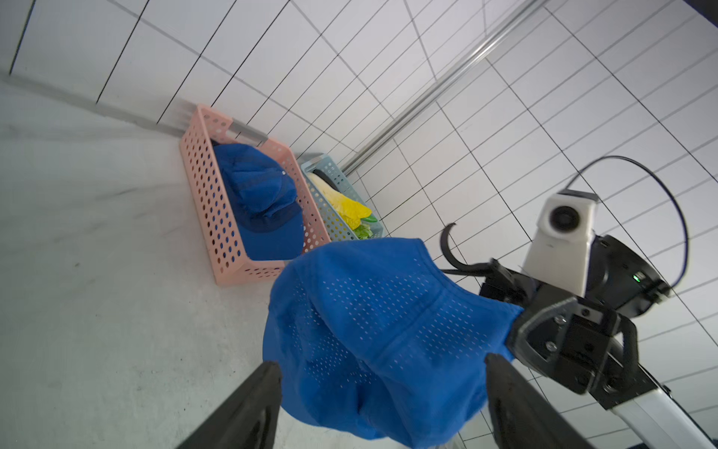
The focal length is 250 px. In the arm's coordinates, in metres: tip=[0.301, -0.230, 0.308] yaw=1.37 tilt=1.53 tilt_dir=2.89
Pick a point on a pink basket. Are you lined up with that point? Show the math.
Pink basket: at (235, 268)
Spot straight below the gripper: below the picture
Offset right in the picture ≈ -0.020 m
Offset up in the picture ≈ 0.216 m
Picture right, in the arm's axes = (cos(yaw), sin(yaw)) = (cos(1.37), sin(1.37)) = (0.199, 0.980)
Picture up, in the arm's axes = (-sin(yaw), cos(yaw)) = (-0.980, 0.199)
Move = offset right × picture right + offset up × picture up = -0.020 × (0.199, 0.980) + 0.216 × (-0.980, 0.199) = (-0.216, 0.023) m
New position = tip + move = (0.301, -0.230) + (-0.216, 0.023) = (0.085, -0.207) m
Distance to move = √((-0.216)² + 0.023²) = 0.217 m
Lined up (within 0.02 m)? 0.217 ≥ 0.02, so no
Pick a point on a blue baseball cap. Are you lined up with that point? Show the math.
Blue baseball cap: at (260, 188)
Spot straight below the gripper: below the picture
Offset right in the picture ≈ -0.066 m
Offset up in the picture ≈ 0.377 m
Picture right, in the arm's axes = (cos(yaw), sin(yaw)) = (cos(1.37), sin(1.37)) = (0.199, 0.980)
Picture up, in the arm's axes = (-sin(yaw), cos(yaw)) = (-0.980, 0.199)
Move = offset right × picture right + offset up × picture up = -0.066 × (0.199, 0.980) + 0.377 × (-0.980, 0.199) = (-0.383, 0.010) m
New position = tip + move = (0.301, -0.230) + (-0.383, 0.010) = (-0.082, -0.220) m
Distance to move = √((-0.383)² + 0.010²) = 0.383 m
Lined up (within 0.02 m)? 0.383 ≥ 0.02, so no
